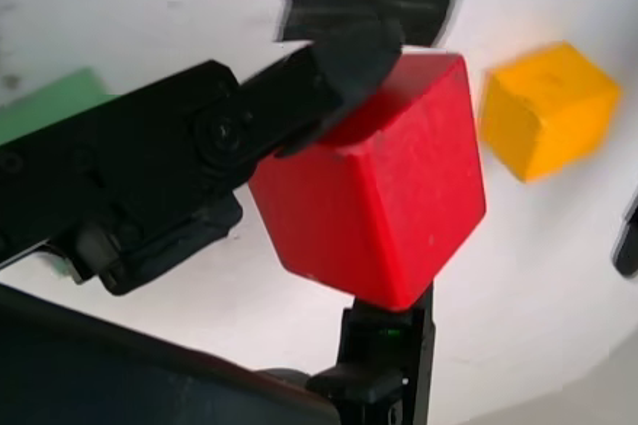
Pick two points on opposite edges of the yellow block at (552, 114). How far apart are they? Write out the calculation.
Physical size ≈ 6.1 cm
Endpoints: (523, 57), (575, 159)
Apparent size = √((575 − 523)² + (159 − 57)²) = 114 px
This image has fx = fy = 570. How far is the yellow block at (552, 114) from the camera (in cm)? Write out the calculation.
Depth = focal length × physical size / apparent size = 570 × 6.1 / 114 = 30.5 cm
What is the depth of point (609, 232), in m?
0.529
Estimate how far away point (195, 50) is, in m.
0.227
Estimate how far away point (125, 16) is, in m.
0.206
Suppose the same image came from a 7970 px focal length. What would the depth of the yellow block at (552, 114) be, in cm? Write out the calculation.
Depth = focal length × physical size / apparent size = 7970 × 6.1 / 114 = 426.5 cm
